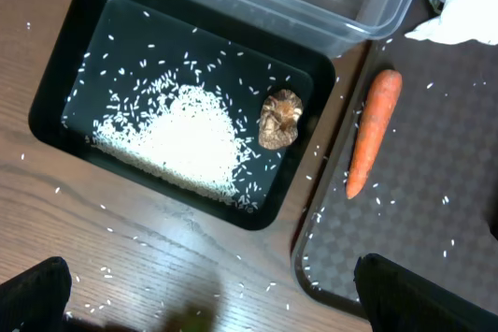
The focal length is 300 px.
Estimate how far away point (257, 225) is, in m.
0.325
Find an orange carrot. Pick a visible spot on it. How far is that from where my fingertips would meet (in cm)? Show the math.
Where the fingertips would meet: at (210, 271), depth ≈ 9.5 cm
Orange carrot: at (386, 87), depth ≈ 30.1 cm
Ahead = object depth - fingertip depth = 30.1 - 9.5 = 20.6 cm
Right of the fingertips ≈ 17.3 cm
Down from the fingertips ≈ -11.0 cm
Straight-line distance = √(ahead² + right² + down²) = √(20.6² + 17.3² + (-11.0)²) = 29.1 cm
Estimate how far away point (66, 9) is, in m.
0.341
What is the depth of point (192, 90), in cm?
33.5
